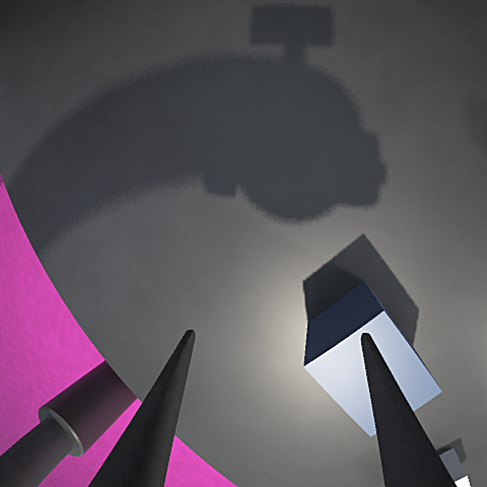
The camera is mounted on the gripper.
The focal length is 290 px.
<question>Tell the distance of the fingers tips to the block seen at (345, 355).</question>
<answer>It measures 6.1 cm.</answer>
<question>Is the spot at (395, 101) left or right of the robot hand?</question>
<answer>Right.</answer>
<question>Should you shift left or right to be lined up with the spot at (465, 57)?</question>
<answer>From what I can see, right.</answer>
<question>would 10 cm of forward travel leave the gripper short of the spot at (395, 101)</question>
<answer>Yes</answer>
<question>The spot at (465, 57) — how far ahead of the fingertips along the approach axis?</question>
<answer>Around 15.2 cm to go.</answer>
